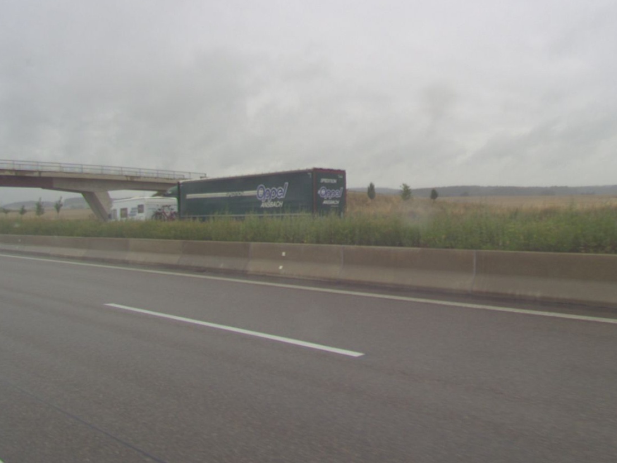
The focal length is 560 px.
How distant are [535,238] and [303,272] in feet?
19.0

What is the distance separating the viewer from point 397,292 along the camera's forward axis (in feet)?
38.1

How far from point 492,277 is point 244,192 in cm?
2572

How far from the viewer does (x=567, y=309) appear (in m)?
9.04

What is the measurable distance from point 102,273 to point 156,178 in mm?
64084

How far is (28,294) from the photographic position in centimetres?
1210

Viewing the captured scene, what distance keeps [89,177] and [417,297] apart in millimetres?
68533

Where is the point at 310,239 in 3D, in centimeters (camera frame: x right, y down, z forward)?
(7, 20, 1421)

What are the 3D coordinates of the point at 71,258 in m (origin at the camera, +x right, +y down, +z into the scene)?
(-9.48, 1.03, 23.68)

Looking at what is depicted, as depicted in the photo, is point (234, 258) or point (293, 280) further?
point (234, 258)

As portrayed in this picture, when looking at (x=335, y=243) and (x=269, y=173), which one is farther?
(x=269, y=173)

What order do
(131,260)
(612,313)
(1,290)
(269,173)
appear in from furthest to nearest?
(269,173)
(131,260)
(1,290)
(612,313)

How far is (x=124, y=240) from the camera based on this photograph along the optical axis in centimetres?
2162

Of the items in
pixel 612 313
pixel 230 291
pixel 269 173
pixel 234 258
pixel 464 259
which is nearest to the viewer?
pixel 612 313

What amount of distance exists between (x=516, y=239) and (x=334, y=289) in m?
3.80

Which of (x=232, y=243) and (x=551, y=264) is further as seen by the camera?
(x=232, y=243)

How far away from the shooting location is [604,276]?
8737 millimetres

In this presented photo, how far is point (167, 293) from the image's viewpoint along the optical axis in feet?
37.8

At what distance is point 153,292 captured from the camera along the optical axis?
1169cm

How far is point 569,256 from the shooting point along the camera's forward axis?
9156 mm

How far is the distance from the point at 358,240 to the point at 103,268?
9.71 meters

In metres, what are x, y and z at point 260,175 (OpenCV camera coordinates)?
(-2.79, -3.23, 33.53)

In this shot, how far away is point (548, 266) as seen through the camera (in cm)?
942
